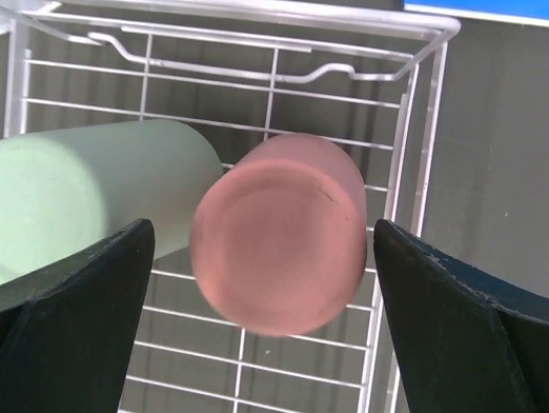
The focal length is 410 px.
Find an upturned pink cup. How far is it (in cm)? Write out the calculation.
Position in the image: (279, 233)
Opposite edges: (190, 234), (365, 234)
Apparent size = 365 - 190 = 175 px
Real size ≈ 5.9 cm
Distance from the camera = focal length × real size / apparent size = 410 × 5.9 / 175 = 13.8 cm
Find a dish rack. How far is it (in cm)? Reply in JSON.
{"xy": [252, 17], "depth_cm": 20.6}
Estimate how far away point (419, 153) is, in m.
0.296
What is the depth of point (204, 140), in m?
0.273
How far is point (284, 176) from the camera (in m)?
0.134
